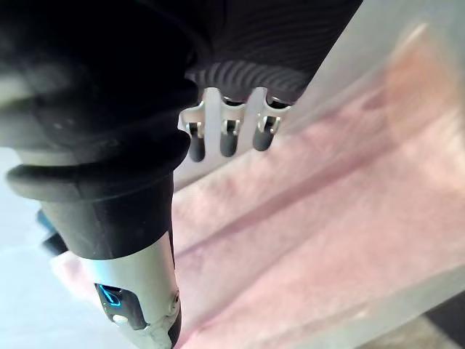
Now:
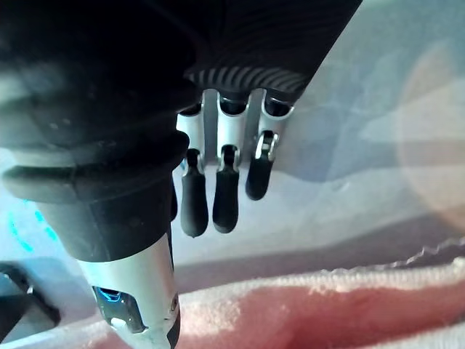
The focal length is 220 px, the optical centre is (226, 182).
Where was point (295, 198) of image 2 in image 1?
hidden
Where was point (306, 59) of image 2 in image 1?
on the gripper
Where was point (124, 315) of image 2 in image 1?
on the gripper
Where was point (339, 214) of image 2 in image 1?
hidden
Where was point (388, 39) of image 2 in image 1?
hidden
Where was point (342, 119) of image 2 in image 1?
hidden
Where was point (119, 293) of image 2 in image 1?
on the gripper
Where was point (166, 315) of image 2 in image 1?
on the gripper
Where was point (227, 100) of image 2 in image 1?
on the gripper
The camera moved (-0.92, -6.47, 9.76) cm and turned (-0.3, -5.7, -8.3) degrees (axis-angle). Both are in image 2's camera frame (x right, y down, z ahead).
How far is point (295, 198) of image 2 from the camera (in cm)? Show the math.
In image 1: hidden, so can't triangulate
Depth by eye ≈ 16.8 cm
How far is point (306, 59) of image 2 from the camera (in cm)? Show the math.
In image 1: it moves with the camera, so can't triangulate
Depth by eye ≈ 7.0 cm
